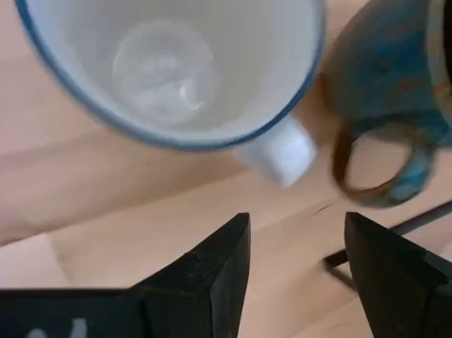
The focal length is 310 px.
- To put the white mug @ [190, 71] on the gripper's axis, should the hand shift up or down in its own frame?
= up
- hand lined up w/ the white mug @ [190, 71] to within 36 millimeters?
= no
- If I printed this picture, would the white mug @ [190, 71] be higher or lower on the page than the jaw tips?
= higher
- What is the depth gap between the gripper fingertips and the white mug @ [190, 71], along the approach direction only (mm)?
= 95
